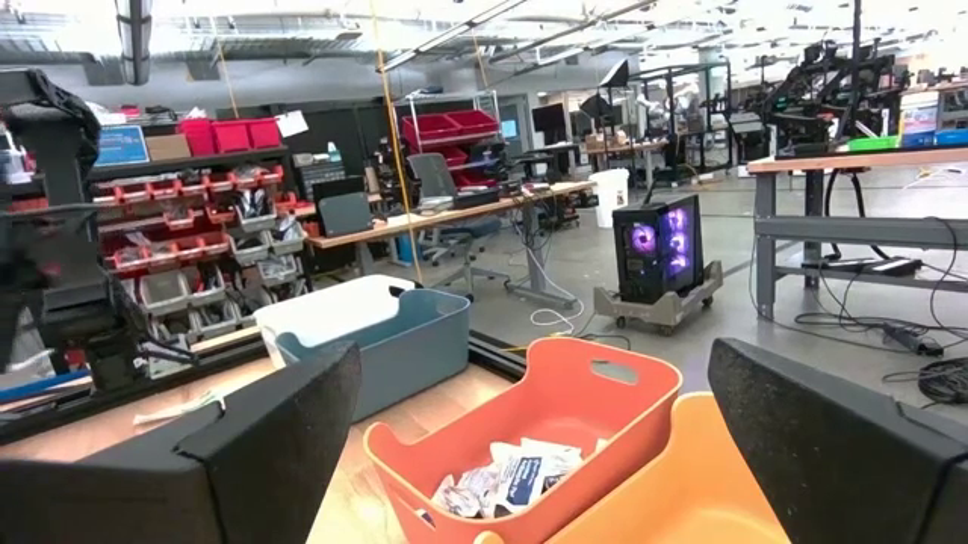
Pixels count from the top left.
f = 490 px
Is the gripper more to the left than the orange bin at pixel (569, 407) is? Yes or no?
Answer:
yes
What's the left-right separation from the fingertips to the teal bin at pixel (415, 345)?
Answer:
left by 8.7 cm
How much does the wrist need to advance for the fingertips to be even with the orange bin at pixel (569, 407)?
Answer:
27.3 cm
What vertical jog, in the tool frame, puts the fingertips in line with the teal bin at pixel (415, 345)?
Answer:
down by 19.8 cm
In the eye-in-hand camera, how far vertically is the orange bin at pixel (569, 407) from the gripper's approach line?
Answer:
down by 20.9 cm
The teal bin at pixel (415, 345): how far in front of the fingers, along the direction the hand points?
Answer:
36.7 cm
